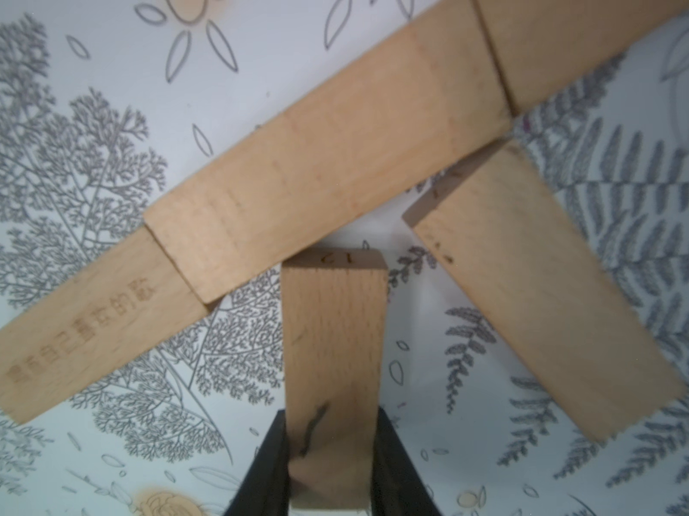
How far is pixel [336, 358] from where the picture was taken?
7.1 centimetres
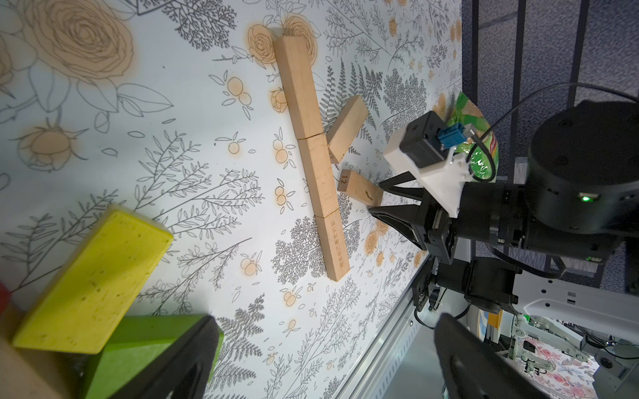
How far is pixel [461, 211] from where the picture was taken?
22.3 centimetres
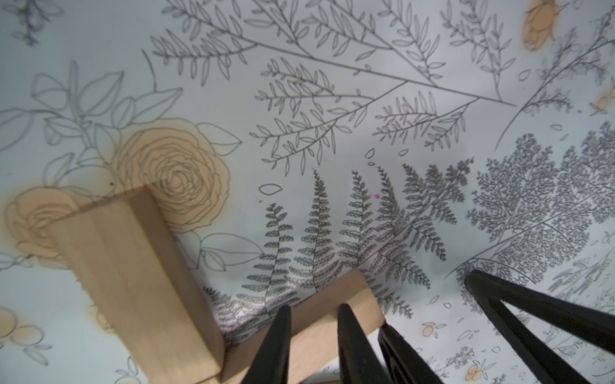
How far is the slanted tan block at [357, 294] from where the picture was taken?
10.1 centimetres
